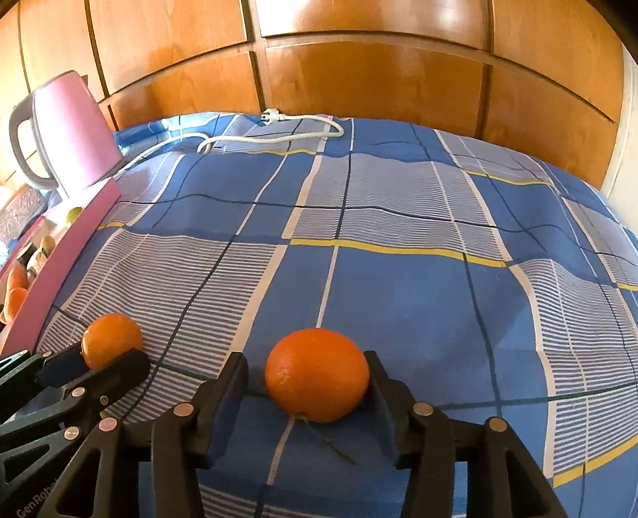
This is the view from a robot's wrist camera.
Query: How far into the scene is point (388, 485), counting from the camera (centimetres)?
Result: 7.3
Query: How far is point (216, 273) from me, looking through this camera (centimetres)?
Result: 16.8
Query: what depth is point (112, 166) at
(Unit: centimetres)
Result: 34.2
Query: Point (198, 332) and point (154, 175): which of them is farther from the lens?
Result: point (154, 175)
